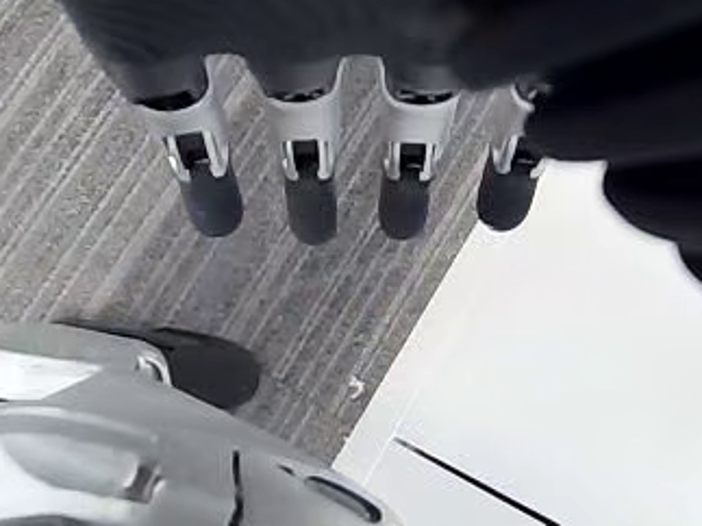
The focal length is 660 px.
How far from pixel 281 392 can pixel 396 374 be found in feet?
0.364

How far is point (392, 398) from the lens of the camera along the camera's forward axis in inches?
23.98

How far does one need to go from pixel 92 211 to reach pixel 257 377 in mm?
213

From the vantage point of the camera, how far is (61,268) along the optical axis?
0.599 m

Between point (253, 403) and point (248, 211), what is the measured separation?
181mm

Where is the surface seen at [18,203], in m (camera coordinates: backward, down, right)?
(-0.588, -0.053, -0.290)

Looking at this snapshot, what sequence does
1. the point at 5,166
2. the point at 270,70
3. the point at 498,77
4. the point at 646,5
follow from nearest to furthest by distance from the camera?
the point at 646,5
the point at 498,77
the point at 270,70
the point at 5,166

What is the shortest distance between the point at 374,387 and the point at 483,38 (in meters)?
0.587

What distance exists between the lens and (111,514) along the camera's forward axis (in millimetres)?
158

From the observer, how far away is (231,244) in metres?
0.627

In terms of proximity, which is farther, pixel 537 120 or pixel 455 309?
pixel 455 309

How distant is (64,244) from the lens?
23.58 inches

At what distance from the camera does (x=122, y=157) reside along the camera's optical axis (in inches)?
24.02

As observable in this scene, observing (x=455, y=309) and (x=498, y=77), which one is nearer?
(x=498, y=77)

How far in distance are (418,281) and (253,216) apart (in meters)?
0.178

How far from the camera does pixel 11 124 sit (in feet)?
1.920

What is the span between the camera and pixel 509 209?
0.232 meters

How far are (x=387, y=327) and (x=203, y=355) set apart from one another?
0.613 ft

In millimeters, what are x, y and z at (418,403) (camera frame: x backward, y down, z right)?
(-555, 116, 58)

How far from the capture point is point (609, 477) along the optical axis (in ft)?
1.066

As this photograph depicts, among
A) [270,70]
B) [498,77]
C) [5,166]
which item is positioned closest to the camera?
[498,77]

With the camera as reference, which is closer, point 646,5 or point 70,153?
point 646,5

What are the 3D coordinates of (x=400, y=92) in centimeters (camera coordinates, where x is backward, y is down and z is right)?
(-16.5, -4.4, 1.3)
